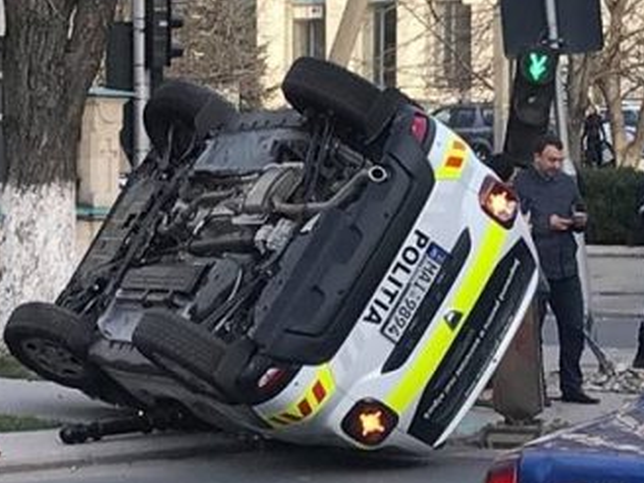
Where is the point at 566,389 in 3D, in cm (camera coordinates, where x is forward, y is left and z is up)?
(1595, -171, -104)

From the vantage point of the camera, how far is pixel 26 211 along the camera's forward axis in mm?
18123

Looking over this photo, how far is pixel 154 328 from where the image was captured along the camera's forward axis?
11.7 m

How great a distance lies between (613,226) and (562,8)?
18.0m

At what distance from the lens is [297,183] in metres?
12.5

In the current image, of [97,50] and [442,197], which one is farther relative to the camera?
[97,50]

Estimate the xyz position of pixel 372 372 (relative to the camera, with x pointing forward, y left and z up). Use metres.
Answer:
(12.12, -0.27, -0.70)

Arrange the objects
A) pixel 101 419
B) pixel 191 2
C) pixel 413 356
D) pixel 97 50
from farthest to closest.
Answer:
pixel 191 2
pixel 97 50
pixel 101 419
pixel 413 356

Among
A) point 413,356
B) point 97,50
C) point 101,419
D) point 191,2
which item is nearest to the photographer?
point 413,356

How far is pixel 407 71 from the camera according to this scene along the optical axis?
191 feet

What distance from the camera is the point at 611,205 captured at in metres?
34.0

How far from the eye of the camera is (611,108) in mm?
38007

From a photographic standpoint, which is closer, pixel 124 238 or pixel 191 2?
pixel 124 238

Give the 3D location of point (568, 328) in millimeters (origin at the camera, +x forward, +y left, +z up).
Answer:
(15782, -1705, -604)

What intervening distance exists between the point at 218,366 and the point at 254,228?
1.14 metres

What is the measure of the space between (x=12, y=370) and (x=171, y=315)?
5971mm

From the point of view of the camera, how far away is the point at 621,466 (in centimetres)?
428

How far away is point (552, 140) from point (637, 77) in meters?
21.4

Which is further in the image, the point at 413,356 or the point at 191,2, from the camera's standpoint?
the point at 191,2

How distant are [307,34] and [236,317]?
173ft

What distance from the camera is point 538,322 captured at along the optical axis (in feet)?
46.2

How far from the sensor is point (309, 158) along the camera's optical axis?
12.6m

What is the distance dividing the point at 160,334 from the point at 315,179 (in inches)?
56.5
